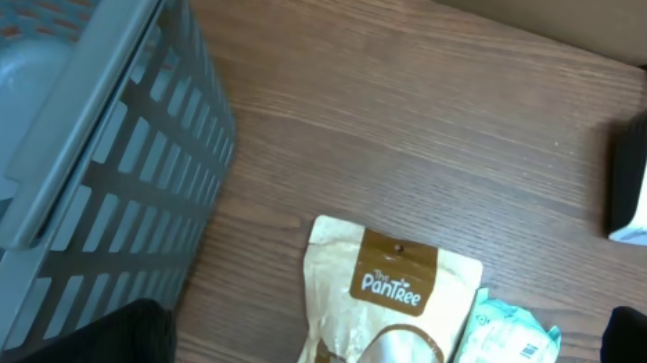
**If a vertical crop line were drawn between the teal pack and the Pantree pouch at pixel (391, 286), which side, left or right, should you keep to retain the teal pack? Answer in JSON.**
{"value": "right"}

**Taking error as where the robot ended minus where it should be, in image x increasing rightward: if it should be at the Pantree pouch but ended at the teal pack, is the error negative or positive? Answer in JSON.**
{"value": "positive"}

